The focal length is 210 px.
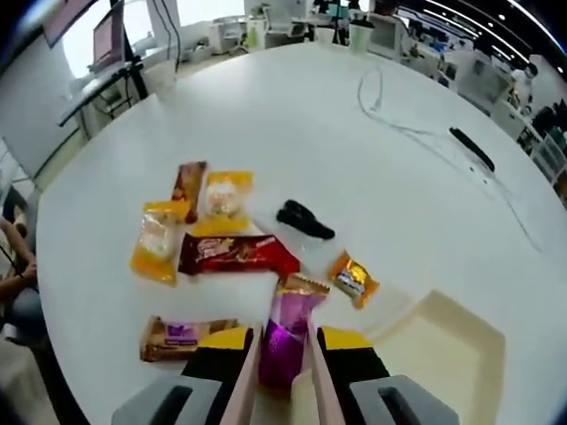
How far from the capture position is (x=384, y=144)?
0.253 m

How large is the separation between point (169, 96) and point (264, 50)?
41.1cm

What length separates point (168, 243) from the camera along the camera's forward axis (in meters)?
0.159

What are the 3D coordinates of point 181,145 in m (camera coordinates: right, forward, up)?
(-0.139, 0.258, 0.095)

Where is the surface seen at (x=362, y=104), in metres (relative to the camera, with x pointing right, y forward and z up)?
(0.137, 0.319, 0.194)

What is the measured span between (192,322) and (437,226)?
0.244 meters

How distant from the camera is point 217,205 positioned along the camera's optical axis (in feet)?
0.592

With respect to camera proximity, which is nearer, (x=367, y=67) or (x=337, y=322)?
(x=337, y=322)

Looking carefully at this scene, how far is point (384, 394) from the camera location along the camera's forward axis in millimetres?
46

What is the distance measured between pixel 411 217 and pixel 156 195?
0.900 ft

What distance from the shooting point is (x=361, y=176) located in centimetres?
21.7

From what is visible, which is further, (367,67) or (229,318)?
(367,67)

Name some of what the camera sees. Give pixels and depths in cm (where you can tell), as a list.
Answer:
- beige container (451, 354)
- cable (402, 125)
- red packet (235, 254): 15.5 cm
- black bar (471, 149)
- small orange packet (354, 279): 14.5 cm
- purple snack packet (288, 327): 12.1 cm

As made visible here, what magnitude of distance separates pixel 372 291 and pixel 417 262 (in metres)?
0.057

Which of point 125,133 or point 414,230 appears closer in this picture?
point 414,230

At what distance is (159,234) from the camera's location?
0.160 meters

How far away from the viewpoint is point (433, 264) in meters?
0.157

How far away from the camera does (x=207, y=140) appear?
259 millimetres
